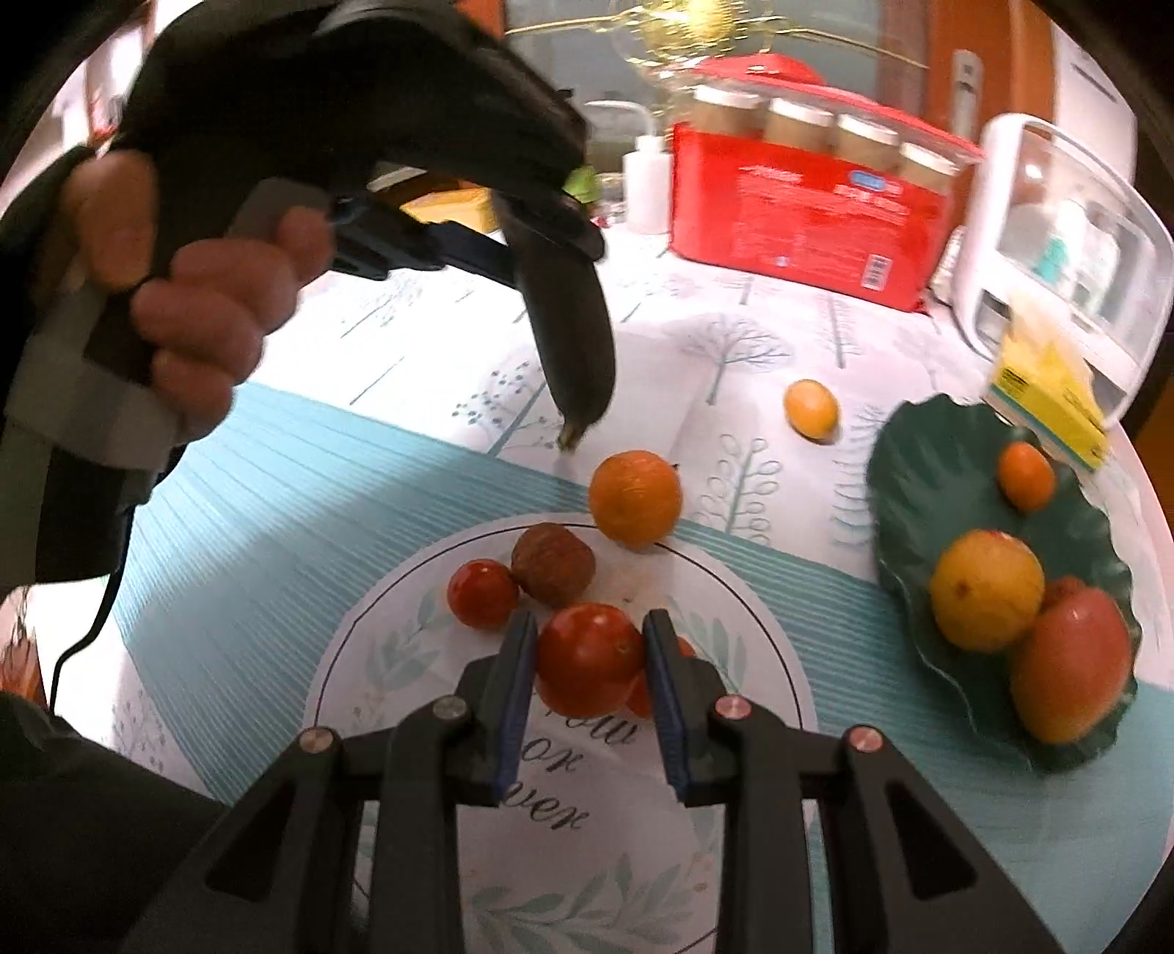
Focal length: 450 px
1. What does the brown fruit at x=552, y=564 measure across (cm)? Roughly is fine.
3cm
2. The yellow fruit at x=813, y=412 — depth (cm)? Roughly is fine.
22cm
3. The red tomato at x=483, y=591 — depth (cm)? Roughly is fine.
16cm
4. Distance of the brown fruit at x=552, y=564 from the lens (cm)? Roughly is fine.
16cm
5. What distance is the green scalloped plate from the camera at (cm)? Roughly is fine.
21cm
